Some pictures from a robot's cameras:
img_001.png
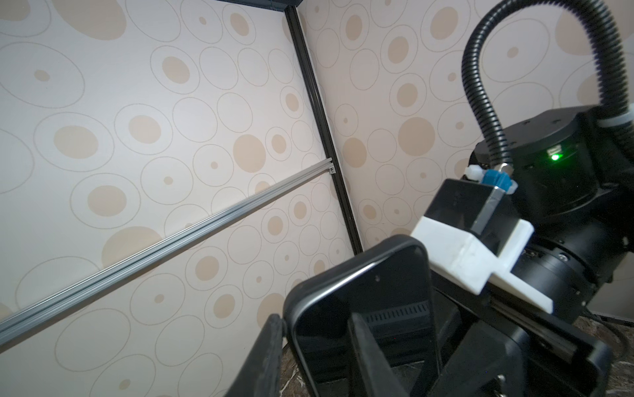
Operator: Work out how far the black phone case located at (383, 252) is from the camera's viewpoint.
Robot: About 10.1 centimetres
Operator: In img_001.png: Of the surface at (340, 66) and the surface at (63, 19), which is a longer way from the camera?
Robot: The surface at (340, 66)
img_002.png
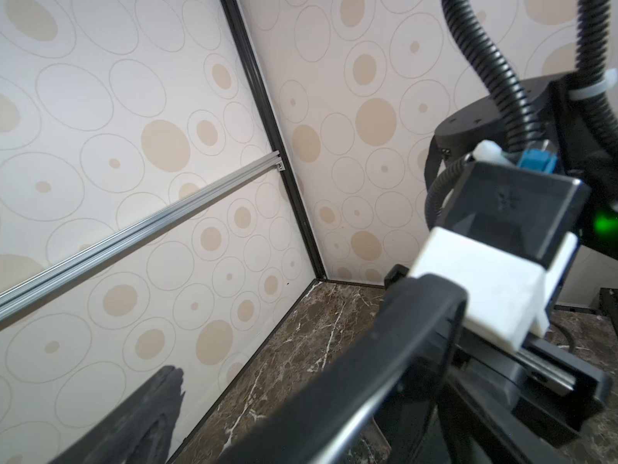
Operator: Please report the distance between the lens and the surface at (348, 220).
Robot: About 82.2 centimetres
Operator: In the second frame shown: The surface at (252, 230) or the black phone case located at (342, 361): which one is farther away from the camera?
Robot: The surface at (252, 230)
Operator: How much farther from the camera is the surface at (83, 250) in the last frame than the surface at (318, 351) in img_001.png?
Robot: 36.3 centimetres
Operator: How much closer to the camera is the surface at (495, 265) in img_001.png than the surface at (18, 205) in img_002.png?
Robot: 29.7 centimetres
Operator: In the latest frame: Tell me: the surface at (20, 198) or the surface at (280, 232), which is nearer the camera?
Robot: The surface at (20, 198)
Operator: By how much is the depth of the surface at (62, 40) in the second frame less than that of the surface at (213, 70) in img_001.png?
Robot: 15.3 centimetres
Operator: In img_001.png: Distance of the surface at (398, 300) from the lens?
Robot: About 10.7 centimetres
